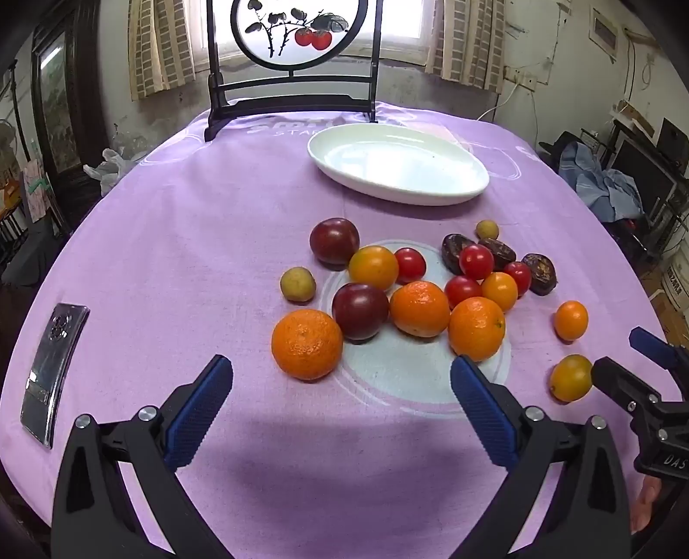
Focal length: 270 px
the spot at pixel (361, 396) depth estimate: 158 mm
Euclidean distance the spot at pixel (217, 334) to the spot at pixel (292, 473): 113 mm
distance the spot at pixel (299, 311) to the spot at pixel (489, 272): 153 mm
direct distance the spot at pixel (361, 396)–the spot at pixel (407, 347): 49 mm
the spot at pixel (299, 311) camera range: 164 mm
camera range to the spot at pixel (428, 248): 253 mm
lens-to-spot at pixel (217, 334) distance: 181 mm
